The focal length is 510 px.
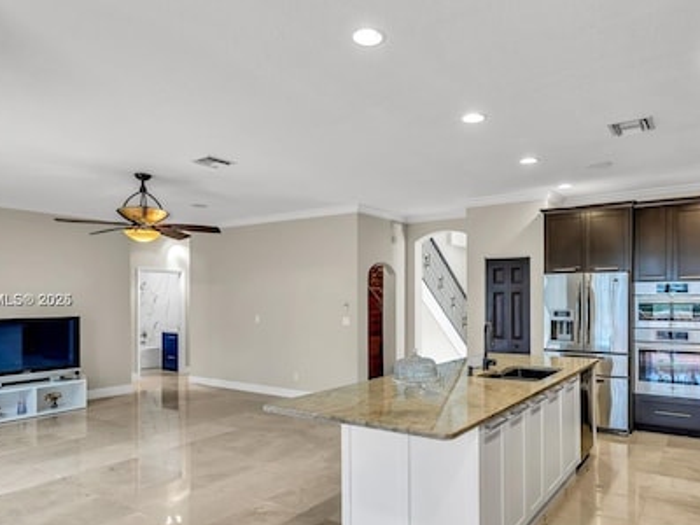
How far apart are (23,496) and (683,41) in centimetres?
527

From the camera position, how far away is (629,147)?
4.12m

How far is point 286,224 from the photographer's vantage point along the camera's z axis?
801 centimetres

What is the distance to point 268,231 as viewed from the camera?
8.24 meters

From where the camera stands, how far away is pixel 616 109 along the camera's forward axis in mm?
3298

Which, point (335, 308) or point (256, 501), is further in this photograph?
point (335, 308)

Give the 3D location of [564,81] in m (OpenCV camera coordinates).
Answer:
(1.25, -1.04, 2.93)

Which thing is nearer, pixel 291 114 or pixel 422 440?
pixel 422 440

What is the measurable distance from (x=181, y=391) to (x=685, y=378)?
7233 mm

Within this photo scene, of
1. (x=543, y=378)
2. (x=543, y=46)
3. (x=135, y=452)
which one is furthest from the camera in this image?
(x=135, y=452)

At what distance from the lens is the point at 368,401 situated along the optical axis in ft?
8.77

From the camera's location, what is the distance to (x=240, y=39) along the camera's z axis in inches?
104

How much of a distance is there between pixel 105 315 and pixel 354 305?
3.94 m

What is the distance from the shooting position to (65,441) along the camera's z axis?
18.6ft

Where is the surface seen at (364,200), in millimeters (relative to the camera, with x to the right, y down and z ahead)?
(223, -789, 6784)

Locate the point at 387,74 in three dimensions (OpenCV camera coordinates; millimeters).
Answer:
(224, -1038, 2942)

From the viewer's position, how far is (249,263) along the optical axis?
27.8ft

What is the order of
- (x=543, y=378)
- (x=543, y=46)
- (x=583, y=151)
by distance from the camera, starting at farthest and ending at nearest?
1. (x=583, y=151)
2. (x=543, y=378)
3. (x=543, y=46)

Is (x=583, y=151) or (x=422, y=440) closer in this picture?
(x=422, y=440)

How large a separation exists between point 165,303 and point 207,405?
15.2 ft

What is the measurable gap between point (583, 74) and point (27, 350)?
7460mm

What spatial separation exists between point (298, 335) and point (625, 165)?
5.00 metres

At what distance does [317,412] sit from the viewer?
2.45 metres
